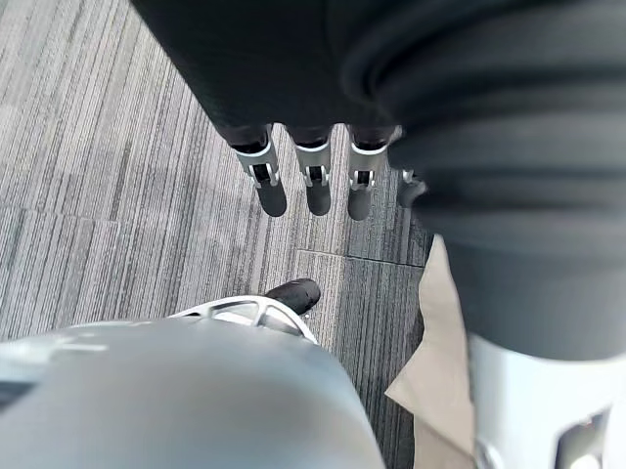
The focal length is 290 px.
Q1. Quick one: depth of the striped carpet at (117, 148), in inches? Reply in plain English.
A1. The distance between the lens and the striped carpet at (117, 148) is 20.1 inches.

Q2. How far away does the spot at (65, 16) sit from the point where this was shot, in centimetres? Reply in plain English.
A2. Seen from the camera, the spot at (65, 16) lies at a depth of 50.8 centimetres.

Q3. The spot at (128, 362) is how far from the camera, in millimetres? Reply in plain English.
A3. The spot at (128, 362) is at a depth of 111 millimetres.

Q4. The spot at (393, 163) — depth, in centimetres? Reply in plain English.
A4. The z-distance from the camera to the spot at (393, 163) is 6.2 centimetres.

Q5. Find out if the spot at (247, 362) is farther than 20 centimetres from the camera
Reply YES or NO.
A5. NO

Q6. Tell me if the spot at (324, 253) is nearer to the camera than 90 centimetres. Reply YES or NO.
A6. YES

